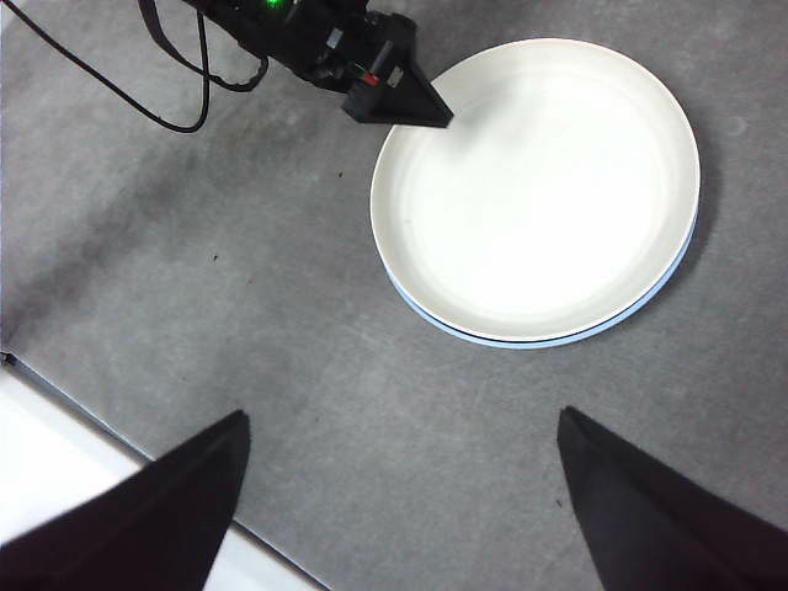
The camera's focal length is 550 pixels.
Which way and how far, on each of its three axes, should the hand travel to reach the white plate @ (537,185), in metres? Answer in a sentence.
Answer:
The fingertips need to go 0.091 metres right, 0.004 metres up and 0.276 metres forward.
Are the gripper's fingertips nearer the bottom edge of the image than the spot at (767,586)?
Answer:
No.
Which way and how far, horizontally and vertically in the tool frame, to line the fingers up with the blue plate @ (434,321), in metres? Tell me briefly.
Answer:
Move the gripper 0.019 metres right and 0.074 metres down.
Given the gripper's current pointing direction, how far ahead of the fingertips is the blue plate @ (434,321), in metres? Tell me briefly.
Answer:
Something like 0.222 metres.
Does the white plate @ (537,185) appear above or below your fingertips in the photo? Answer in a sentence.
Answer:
In the photo, the white plate @ (537,185) is above the fingertips.
